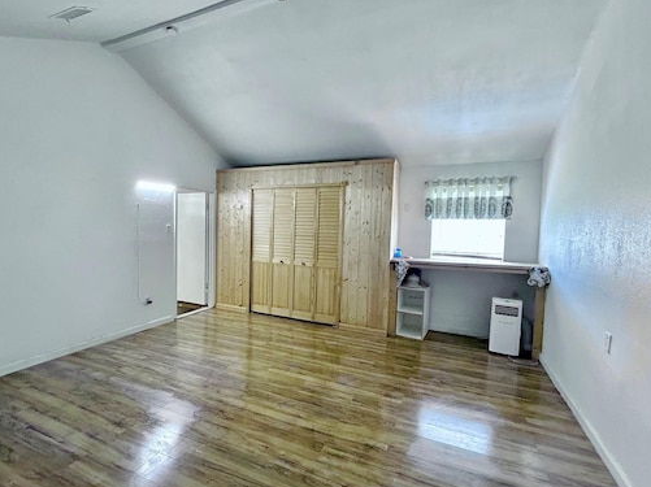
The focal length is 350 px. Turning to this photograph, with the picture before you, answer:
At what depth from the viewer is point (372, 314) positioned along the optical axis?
4.72m

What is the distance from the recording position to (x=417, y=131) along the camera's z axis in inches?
171

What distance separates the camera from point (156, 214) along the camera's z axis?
4.36 metres

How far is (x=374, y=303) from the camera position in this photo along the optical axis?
470cm

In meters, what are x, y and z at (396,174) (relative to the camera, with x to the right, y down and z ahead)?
(0.96, -0.95, 4.94)

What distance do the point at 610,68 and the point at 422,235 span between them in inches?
111

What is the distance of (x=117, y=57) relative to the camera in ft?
12.2

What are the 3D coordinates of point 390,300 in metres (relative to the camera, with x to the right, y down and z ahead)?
(0.81, 0.74, 4.60)

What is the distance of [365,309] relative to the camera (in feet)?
15.6

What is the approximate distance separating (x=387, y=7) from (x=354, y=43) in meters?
0.45

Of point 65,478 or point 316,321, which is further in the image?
point 316,321

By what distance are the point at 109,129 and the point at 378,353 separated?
155 inches

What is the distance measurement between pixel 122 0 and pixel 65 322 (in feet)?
9.90

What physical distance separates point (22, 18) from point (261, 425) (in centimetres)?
351

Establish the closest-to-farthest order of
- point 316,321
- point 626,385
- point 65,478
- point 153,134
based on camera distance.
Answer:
point 65,478, point 626,385, point 153,134, point 316,321

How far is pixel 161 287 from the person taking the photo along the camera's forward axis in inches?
177

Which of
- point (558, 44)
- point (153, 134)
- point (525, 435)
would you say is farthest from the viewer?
point (153, 134)

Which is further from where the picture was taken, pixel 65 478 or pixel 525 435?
pixel 525 435

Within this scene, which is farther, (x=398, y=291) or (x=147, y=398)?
(x=398, y=291)

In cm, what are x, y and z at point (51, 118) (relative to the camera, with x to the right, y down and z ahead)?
(-267, -121, 310)

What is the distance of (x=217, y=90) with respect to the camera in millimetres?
4046

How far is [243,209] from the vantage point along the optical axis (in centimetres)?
540

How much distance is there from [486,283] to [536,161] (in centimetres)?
166
